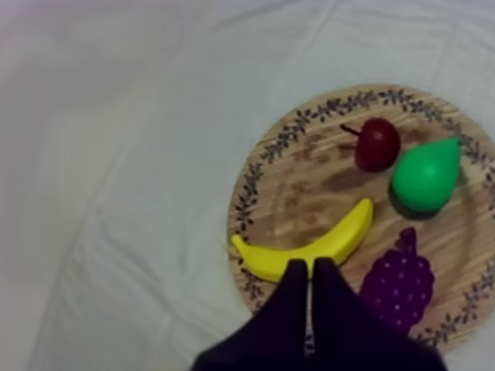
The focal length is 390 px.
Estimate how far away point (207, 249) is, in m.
0.470
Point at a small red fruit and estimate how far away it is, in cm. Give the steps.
Position in the image: (376, 144)
Edges: (367, 120), (381, 170)
Apparent size = √((381 - 367)² + (170 - 120)²) = 52 px
Physical size ≈ 5.8 cm
Depth = focal length × physical size / apparent size = 390 × 5.8 / 52 = 43.5 cm
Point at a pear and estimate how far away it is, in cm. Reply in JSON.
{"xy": [427, 175], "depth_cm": 36.1}
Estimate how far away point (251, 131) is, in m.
0.500
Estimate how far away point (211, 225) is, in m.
0.478
